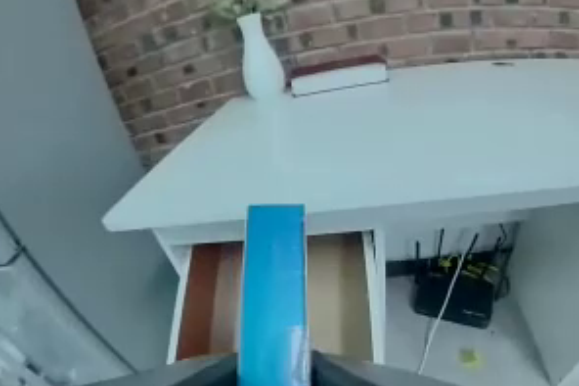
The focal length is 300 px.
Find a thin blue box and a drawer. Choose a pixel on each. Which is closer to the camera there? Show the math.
Thin blue box: pixel (274, 347), depth ≈ 9.6 cm
Drawer: pixel (343, 271), depth ≈ 51.7 cm
Compare the depths: 9.6 < 51.7
Closer to the camera: thin blue box
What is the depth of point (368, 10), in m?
0.72
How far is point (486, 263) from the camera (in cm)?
100.1
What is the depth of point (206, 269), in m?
0.54
